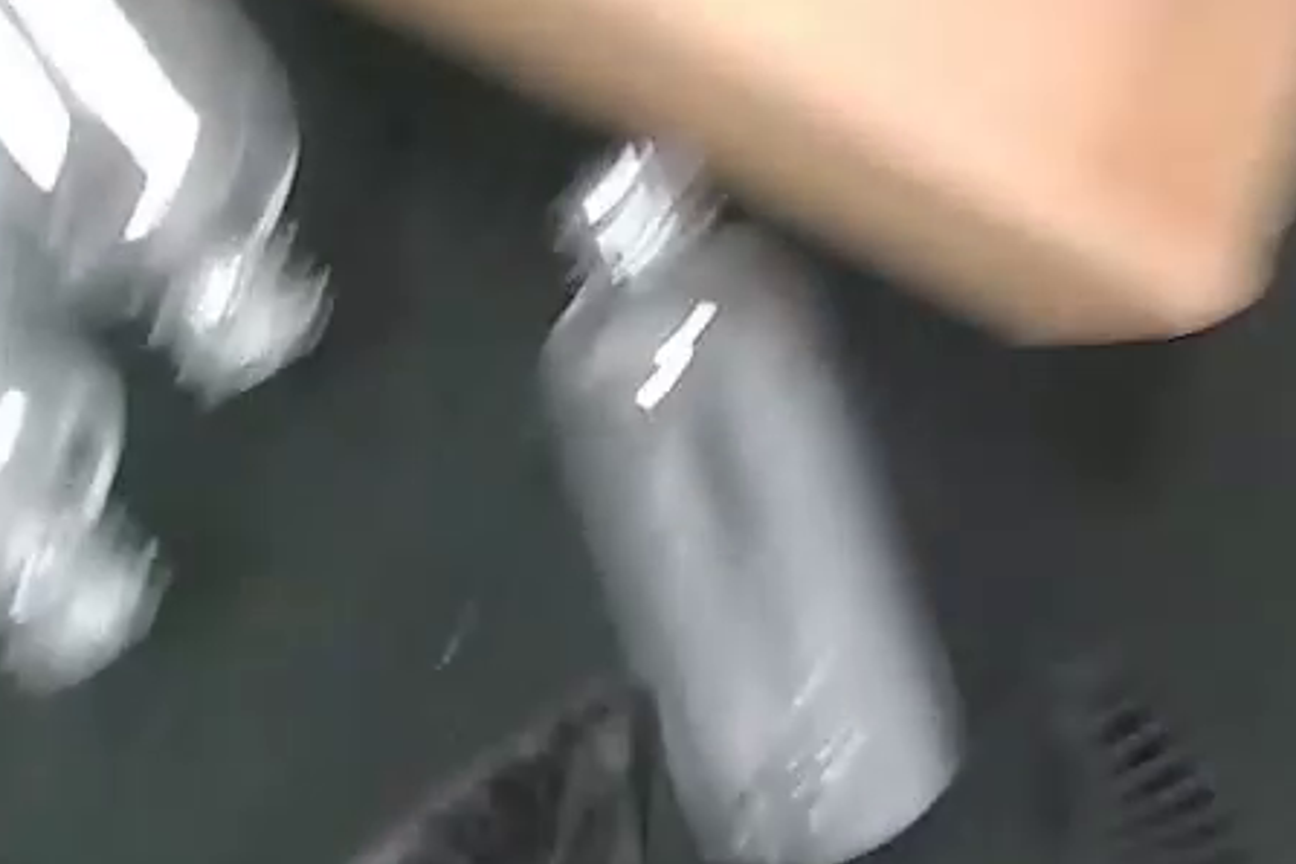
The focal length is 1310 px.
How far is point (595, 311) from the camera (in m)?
0.21
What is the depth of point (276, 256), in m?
0.19
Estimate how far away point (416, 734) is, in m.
0.21
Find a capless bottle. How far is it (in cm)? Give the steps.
Location: (743, 575)
Edges: (606, 157), (856, 856)
Size in pixels = √((856 - 606)² + (856 - 157)²) = 742 px
Actual size ≈ 12.4 cm
Depth = focal length · actual size / size in pixels = 1310 · 12.4 / 742 = 21.9 cm
